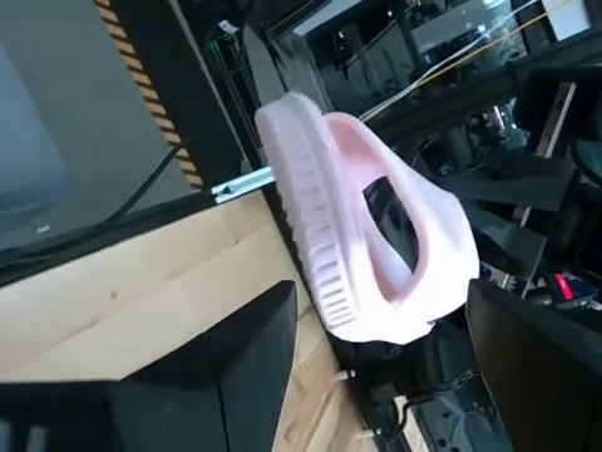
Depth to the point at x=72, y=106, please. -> Roughly 1.407 m from the viewpoint.
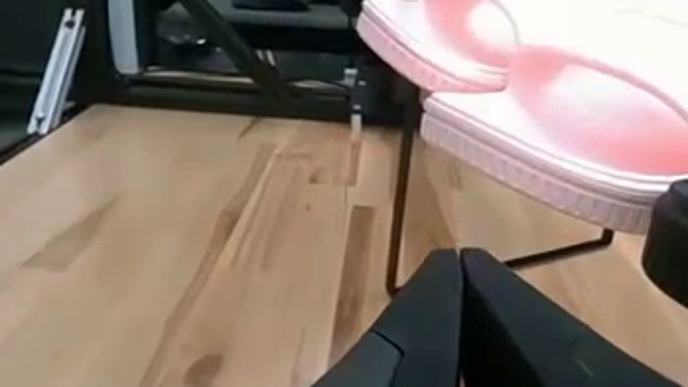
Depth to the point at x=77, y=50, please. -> Roughly 0.725 m from the viewpoint.
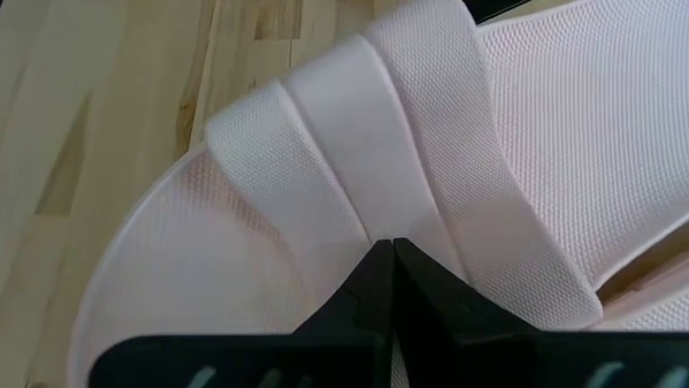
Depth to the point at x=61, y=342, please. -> Roughly 0.280 m from the viewpoint.
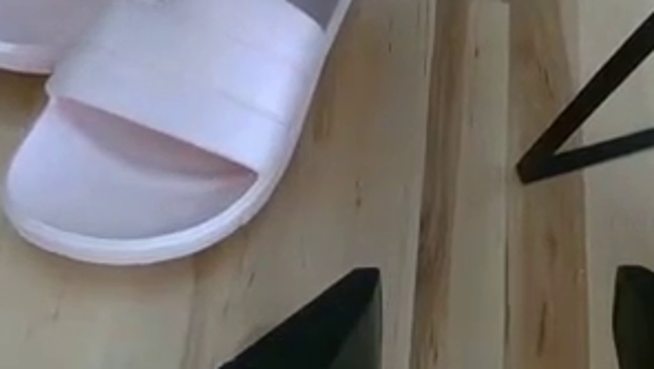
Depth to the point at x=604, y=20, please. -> Roughly 0.417 m from the viewpoint.
